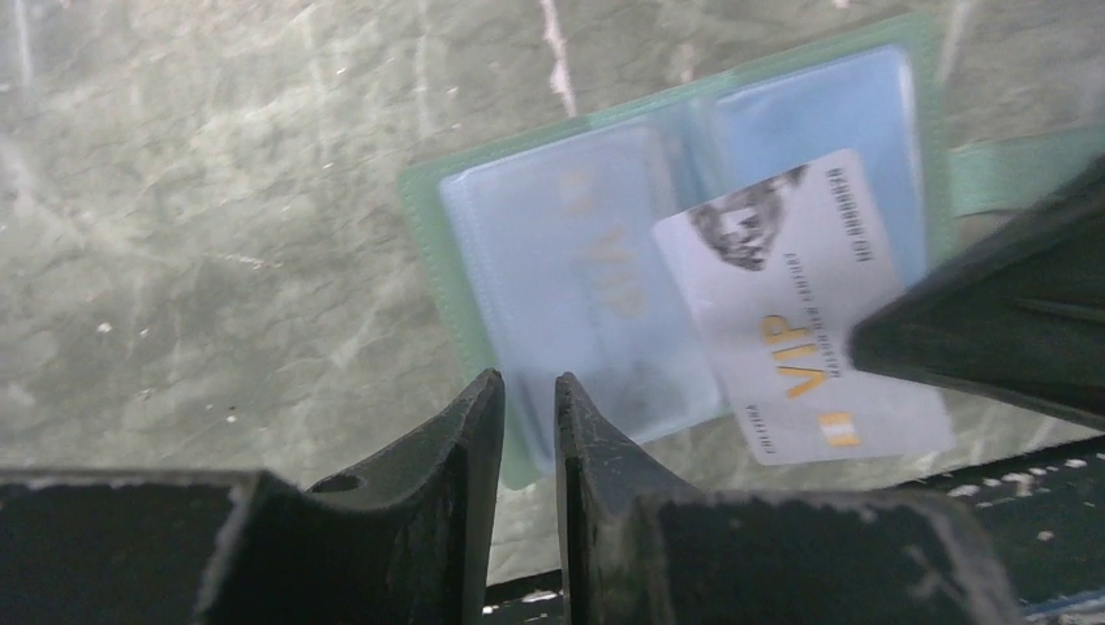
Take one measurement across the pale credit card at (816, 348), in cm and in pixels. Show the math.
Real size ≈ 8.4 cm
Edges: (752, 184), (858, 457)
Size in pixels = √((858 - 752)² + (457 - 184)²) = 293 px
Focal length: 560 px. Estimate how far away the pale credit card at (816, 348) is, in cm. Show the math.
Distance = focal length × real size / size in pixels = 560 × 8.4 / 293 = 16.1 cm
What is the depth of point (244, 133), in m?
0.157
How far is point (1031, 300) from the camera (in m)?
0.119
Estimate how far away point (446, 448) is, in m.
0.091
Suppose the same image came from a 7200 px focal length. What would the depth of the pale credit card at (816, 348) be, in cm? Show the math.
Distance = focal length × real size / size in pixels = 7200 × 8.4 / 293 = 206.4 cm
